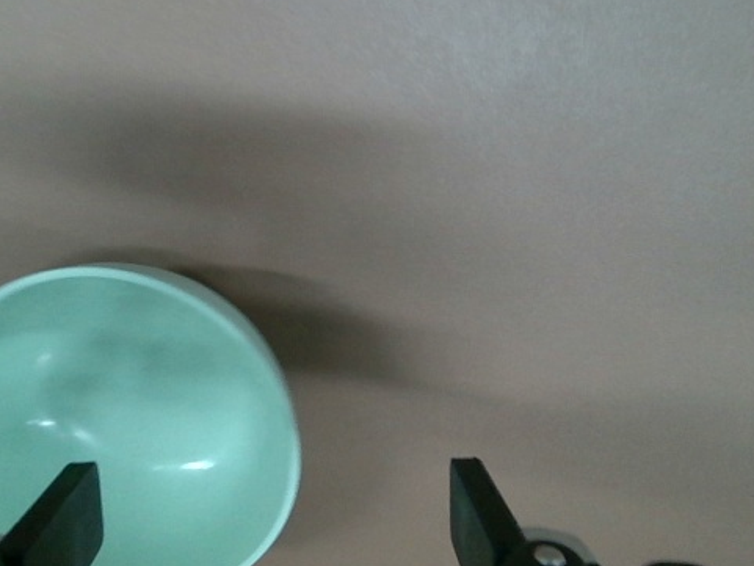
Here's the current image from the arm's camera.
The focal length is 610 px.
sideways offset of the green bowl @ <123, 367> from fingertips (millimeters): 71 left
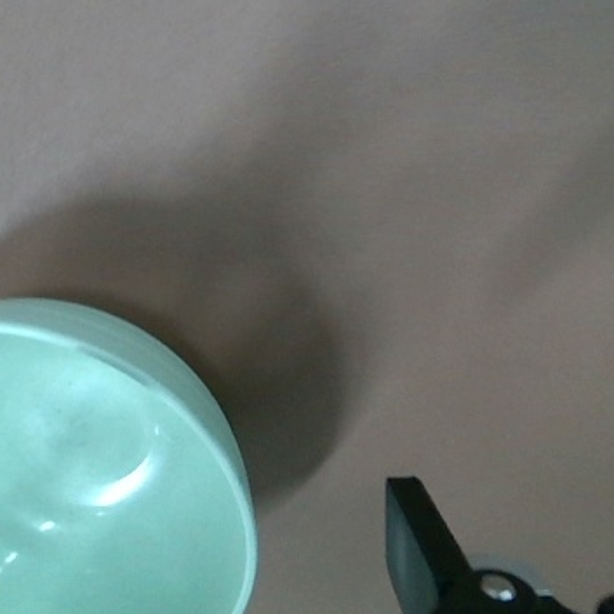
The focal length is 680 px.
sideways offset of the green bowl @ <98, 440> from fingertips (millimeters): 34 left
